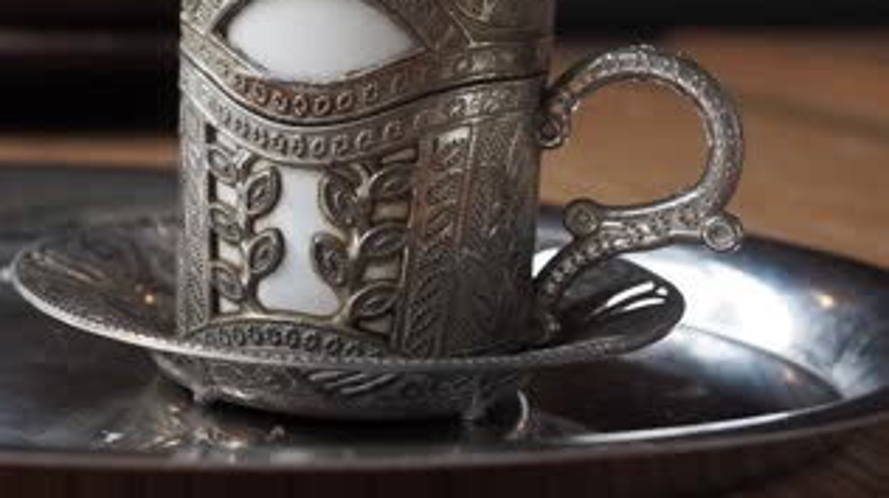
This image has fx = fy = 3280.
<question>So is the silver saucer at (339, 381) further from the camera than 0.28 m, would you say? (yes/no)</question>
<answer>Yes.</answer>
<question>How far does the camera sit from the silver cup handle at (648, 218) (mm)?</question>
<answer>Approximately 553 mm.</answer>
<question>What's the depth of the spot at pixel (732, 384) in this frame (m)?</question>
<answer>Approximately 0.590 m.</answer>
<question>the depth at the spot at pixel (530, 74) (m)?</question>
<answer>Approximately 0.545 m.</answer>
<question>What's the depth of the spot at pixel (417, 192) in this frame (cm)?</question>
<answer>Approximately 53.6 cm.</answer>
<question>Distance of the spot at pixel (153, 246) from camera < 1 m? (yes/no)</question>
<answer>Yes.</answer>
